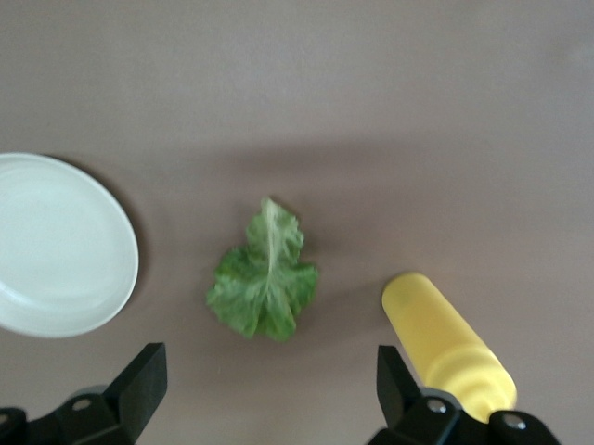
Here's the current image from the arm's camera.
Checking pixel (x=268, y=51) against pixel (x=541, y=278), the one with less depth is pixel (x=268, y=51).
From the look of it, pixel (x=341, y=100) is three hundred fifty-nine millimetres from the camera.
In this image, the depth of pixel (x=291, y=186) is roughly three hundred eighty-four millimetres.
Seen from the camera, pixel (x=69, y=22) lies at a depth of three hundred twenty-four millimetres.
In this image, the depth of pixel (x=355, y=261) is roughly four hundred sixteen millimetres.
The distance from the camera to pixel (x=496, y=100) is three hundred sixty-eight millimetres.
